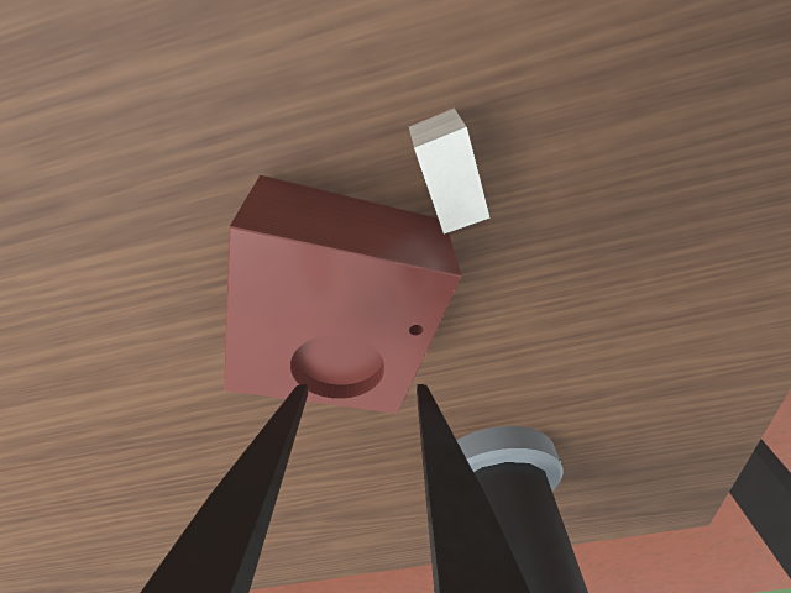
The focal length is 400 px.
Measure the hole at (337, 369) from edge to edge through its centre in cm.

4.0

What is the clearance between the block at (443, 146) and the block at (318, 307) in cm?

0.6

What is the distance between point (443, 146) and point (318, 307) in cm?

7.2

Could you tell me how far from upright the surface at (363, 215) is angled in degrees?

0

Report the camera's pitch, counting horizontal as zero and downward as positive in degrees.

52

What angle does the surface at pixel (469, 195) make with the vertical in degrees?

90

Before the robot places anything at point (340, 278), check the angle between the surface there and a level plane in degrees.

0

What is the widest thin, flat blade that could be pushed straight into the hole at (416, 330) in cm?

0.6

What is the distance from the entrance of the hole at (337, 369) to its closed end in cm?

0.8

